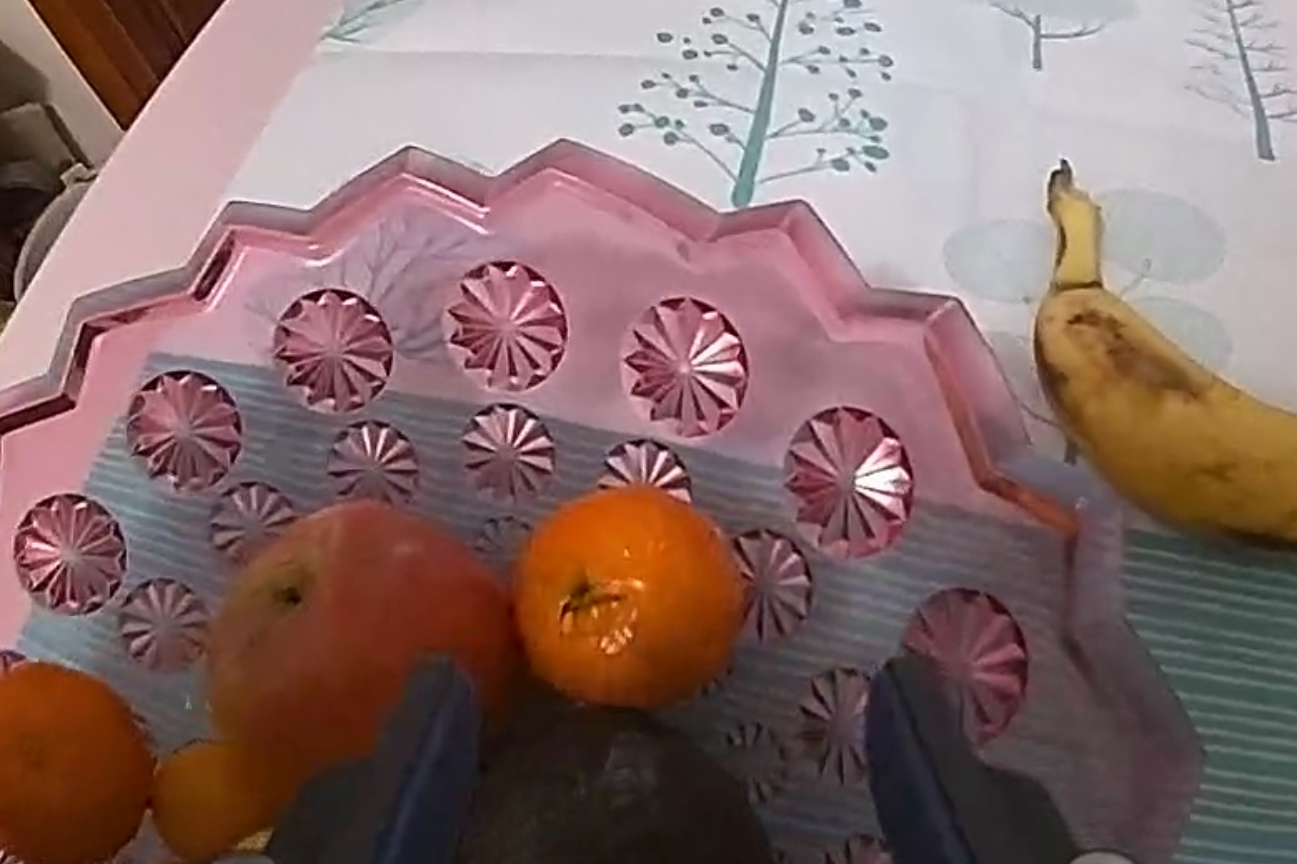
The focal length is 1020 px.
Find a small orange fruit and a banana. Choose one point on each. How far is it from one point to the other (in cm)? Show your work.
Small orange fruit: pixel (631, 596), depth ~ 18.4 cm
Banana: pixel (1177, 438), depth ~ 20.8 cm
Gap in the image plane ~ 12.4 cm
Depth gap = 20.8 - 18.4 = 2.4 cm
Distance = sqrt(gap in the image plane**2 + depth gap**2) = sqrt(12.4**2 + 2.4**2) = 12.6 cm
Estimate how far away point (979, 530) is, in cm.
17.6
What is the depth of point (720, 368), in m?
0.212
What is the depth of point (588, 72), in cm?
32.6
